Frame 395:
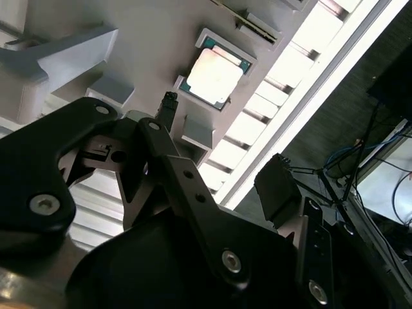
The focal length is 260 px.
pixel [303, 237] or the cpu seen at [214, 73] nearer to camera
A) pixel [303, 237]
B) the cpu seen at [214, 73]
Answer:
A
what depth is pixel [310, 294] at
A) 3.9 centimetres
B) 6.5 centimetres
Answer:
B
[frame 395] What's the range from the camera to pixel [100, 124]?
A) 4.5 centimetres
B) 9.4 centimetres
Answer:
B
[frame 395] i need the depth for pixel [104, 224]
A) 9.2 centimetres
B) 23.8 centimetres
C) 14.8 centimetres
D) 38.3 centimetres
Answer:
D
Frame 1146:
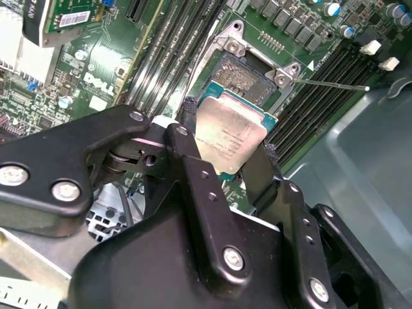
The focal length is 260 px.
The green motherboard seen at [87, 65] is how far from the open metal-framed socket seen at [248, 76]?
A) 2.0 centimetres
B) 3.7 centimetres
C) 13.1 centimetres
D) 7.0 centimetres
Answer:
C
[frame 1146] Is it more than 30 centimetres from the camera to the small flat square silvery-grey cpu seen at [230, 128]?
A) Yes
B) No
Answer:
B
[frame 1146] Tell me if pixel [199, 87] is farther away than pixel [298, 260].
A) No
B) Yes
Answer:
B
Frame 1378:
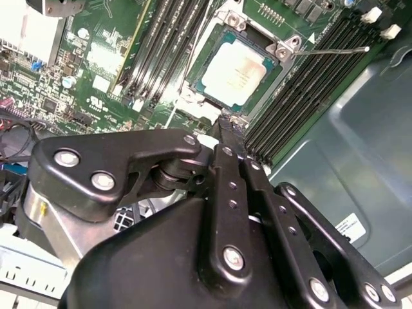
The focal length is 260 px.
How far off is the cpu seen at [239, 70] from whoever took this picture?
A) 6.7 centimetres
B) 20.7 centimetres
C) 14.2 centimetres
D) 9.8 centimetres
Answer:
B
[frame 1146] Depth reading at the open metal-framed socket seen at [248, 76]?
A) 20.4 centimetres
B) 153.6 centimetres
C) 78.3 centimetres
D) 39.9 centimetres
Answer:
A
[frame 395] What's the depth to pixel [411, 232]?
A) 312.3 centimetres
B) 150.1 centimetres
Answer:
B
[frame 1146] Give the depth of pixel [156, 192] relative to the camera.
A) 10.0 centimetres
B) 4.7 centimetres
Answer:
A
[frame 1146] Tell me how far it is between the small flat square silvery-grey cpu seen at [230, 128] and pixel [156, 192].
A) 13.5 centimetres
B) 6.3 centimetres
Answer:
B
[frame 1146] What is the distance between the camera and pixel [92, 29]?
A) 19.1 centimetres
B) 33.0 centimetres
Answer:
A
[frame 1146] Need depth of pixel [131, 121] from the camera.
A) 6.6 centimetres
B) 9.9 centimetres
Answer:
B
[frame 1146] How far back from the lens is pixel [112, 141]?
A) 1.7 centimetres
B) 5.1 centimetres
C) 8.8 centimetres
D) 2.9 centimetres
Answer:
C
